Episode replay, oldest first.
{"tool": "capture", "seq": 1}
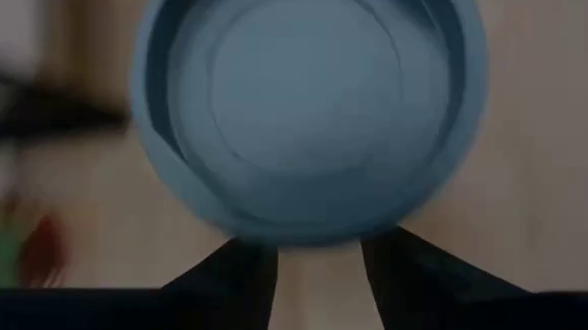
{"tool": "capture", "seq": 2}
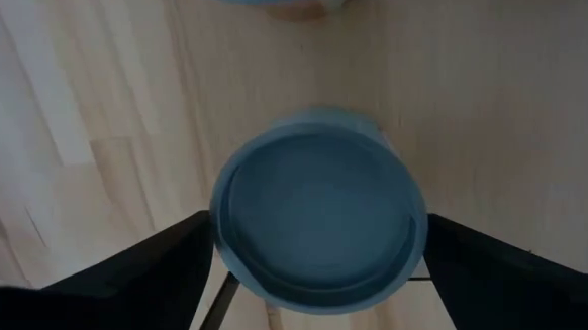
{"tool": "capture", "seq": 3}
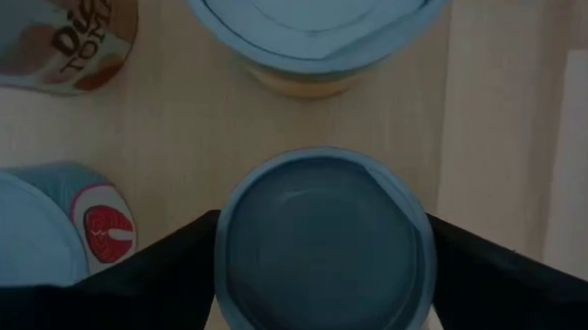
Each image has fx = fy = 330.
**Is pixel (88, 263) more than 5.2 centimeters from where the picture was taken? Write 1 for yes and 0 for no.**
1

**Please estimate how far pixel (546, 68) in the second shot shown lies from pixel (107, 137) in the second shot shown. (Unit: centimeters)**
20 centimeters

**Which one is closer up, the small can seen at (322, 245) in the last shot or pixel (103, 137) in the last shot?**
the small can seen at (322, 245) in the last shot

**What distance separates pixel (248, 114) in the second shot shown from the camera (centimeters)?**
15 centimeters

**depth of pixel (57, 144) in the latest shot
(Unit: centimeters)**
15 centimeters

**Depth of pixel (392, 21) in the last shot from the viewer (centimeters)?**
7 centimeters

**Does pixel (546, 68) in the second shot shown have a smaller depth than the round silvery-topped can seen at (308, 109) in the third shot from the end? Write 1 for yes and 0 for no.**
0

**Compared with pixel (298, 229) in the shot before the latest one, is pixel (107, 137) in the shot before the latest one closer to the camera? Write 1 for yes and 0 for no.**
0

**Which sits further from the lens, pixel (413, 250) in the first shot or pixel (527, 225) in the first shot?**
pixel (527, 225) in the first shot

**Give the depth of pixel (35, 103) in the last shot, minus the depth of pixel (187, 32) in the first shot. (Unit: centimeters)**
8 centimeters

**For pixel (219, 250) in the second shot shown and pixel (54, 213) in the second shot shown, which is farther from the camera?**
pixel (54, 213) in the second shot shown

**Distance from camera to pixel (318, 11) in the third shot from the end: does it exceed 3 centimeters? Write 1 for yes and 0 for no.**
1

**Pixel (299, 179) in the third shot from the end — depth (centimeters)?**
7 centimeters

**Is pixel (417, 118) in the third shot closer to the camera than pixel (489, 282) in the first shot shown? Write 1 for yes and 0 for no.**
0

